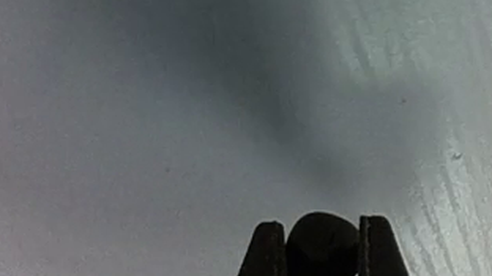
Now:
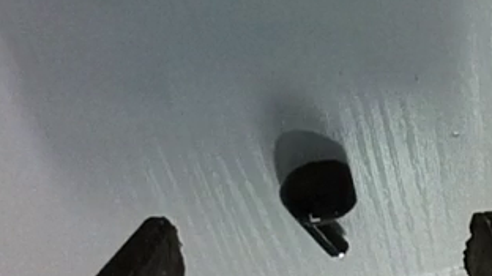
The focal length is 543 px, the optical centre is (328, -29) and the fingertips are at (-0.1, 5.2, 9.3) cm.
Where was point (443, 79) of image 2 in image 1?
[432, 98]
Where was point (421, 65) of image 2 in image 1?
[405, 85]
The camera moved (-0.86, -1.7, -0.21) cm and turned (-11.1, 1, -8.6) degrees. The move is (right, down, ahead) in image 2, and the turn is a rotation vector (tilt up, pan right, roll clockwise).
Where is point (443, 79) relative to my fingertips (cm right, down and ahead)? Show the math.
Match in image 1: (432, 98)
Lens distortion: small
With the camera's turn undone = (432, 98) rotated by (11.1, -1, 8.6) degrees = (408, 4)
Shift in y = 4 - 79 = -75 px
Pixels from centre = 4 - (-29) = 33 px
Depth = (focal length · move down - pixels from centre · move ahead) / shift = (543 · (-1.7) - 33 · (-0.21)) / (-75) = (-923.1 - (-6.93)) / (-75) = -916.17 / (-75) = 12.2 cm
Right of the camera = (x - centre x) · depth / focal length = (443 - 328) · 12.2 / 543 = 2.6 cm
Down from the camera = (y - centre y) · depth / focal length = (79 - (-29)) · 12.2 / 543 = 2.4 cm
Offset = (right, down, depth) - fingertips = (2.6, 2.4, 12.2) - (-0.1, 5.2, 9.3) = (2.7, -2.8, 2.9) cm
Between the fingers? no
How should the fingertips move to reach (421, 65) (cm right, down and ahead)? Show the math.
Match in image 1: (405, 85)
Lens distortion: small
With the camera's turn undone = (405, 85) rotated by (11.1, -1, 8.6) degrees = (384, -12)
Shift in y = -12 - 65 = -77 px
Pixels from centre = -12 - (-29) = 17 px
Depth = (focal length · move down - pixels from centre · move ahead) / shift = (543 · (-1.7) - 17 · (-0.21)) / (-77) = (-923.1 - (-3.57)) / (-77) = -919.53 / (-77) = 11.9 cm
Right of the camera = (x - centre x) · depth / focal length = (421 - 328) · 11.9 / 543 = 2.0 cm
Down from the camera = (y - centre y) · depth / focal length = (65 - (-29)) · 11.9 / 543 = 2.1 cm
Offset = (right, down, depth) - fingertips = (2.0, 2.1, 11.9) - (-0.1, 5.2, 9.3) = (2.1, -3.1, 2.6) cm
Between the fingers? no
